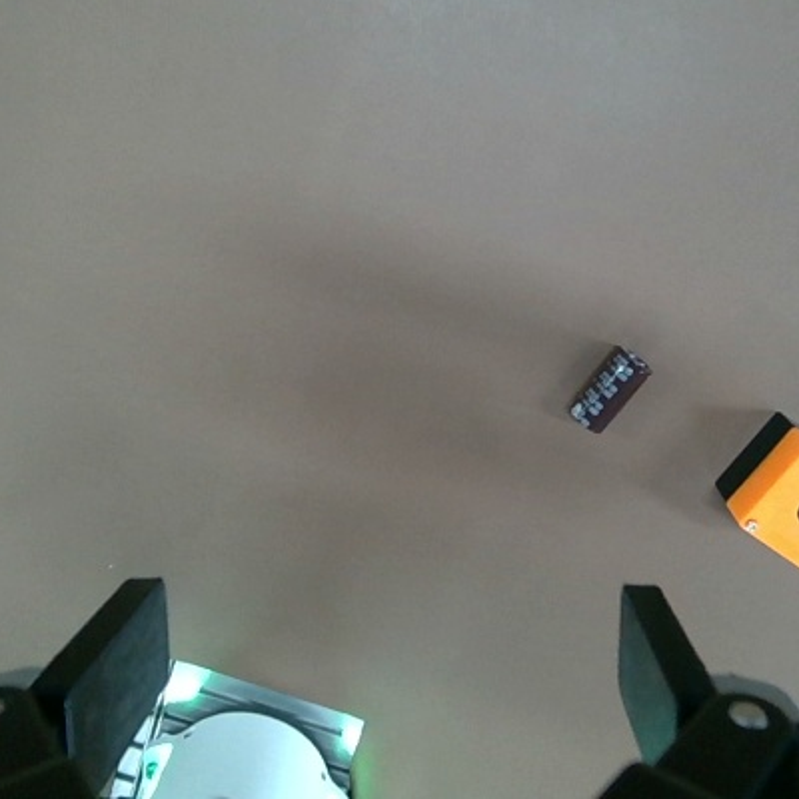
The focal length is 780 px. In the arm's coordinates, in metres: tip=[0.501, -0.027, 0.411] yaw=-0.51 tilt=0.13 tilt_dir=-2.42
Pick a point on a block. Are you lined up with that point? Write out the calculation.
Block: pixel (792, 490)
Where the gripper would land: (455, 271)
Gap right in the image: about 0.232 m
Gap up in the image: about -0.144 m
Image right, in the arm's axes = (cos(yaw), sin(yaw)) = (cos(-0.51), sin(-0.51)) = (0.873, -0.488)
Image up, in the arm's axes = (-sin(yaw), cos(yaw)) = (0.488, 0.873)
Move = gap right * image right + gap up * image up = 0.232 * (0.873, -0.488) + (-0.144) * (0.488, 0.873) = (0.132, -0.239) m
Target = tip + move = (0.501, -0.027) + (0.132, -0.239) = (0.633, -0.266) m
Distance to move = sqrt(0.132^2 + (-0.239)^2) = 0.273 m
Lined up (within 0.02 m)? 0.273 >= 0.02, so no
